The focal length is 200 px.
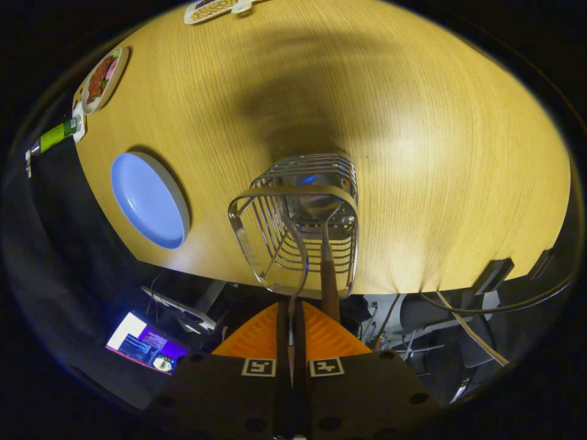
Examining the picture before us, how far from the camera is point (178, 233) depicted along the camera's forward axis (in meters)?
0.316

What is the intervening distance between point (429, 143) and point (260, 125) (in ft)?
0.532

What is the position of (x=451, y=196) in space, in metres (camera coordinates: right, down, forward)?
(0.166, -0.031, 0.162)

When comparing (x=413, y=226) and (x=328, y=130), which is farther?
(x=413, y=226)

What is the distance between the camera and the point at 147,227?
1.108ft

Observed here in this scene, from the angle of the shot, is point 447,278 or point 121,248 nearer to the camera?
point 447,278

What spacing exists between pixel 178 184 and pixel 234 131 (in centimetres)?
13.6

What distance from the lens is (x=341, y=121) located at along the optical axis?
0.155 m

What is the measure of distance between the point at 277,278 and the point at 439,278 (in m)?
0.270

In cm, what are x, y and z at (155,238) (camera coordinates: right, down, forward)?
(-28.6, 4.1, 34.2)

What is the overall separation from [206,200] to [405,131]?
0.848 ft

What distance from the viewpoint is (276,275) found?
331mm

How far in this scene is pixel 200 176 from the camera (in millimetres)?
238

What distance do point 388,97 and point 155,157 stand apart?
307 mm

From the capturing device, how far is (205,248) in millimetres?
343

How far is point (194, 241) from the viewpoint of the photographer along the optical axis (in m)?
0.340

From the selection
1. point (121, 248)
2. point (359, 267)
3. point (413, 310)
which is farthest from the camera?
point (121, 248)

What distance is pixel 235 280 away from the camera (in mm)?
386

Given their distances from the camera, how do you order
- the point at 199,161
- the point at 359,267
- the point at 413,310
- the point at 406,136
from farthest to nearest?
1. the point at 413,310
2. the point at 359,267
3. the point at 199,161
4. the point at 406,136

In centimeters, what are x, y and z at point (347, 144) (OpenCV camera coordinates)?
(4.9, -8.0, 16.8)

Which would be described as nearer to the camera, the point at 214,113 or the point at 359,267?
the point at 214,113

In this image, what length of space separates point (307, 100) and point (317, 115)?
0.062 feet

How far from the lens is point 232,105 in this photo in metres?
0.166
